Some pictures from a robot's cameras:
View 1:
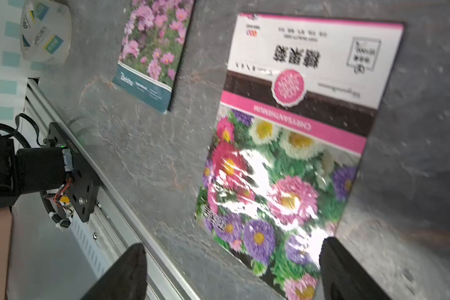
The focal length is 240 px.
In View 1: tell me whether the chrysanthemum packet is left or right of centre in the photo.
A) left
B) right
B)
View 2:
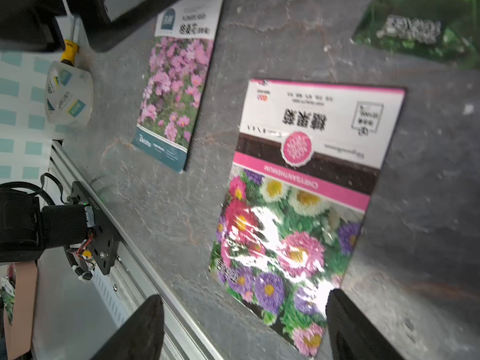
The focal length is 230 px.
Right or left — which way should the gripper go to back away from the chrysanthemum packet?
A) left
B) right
A)
